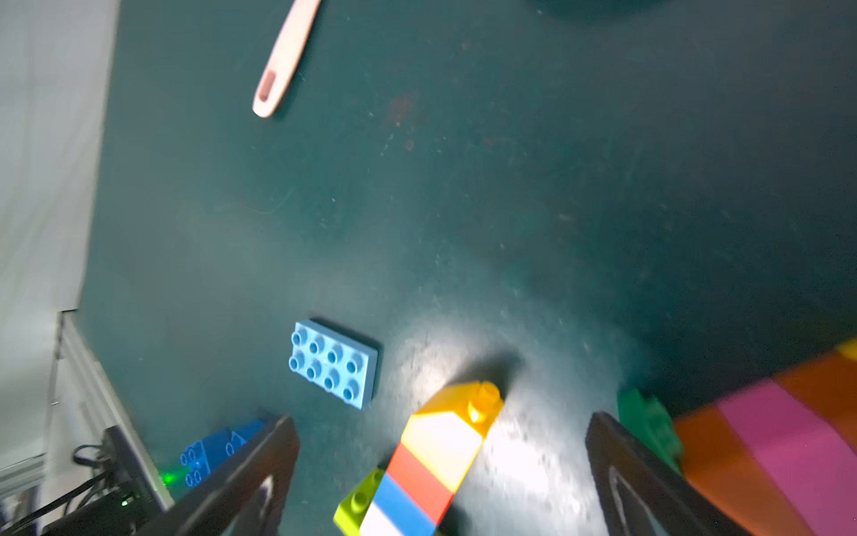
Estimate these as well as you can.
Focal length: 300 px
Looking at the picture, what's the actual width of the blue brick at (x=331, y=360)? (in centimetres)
3.4
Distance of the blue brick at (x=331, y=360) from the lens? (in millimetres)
188
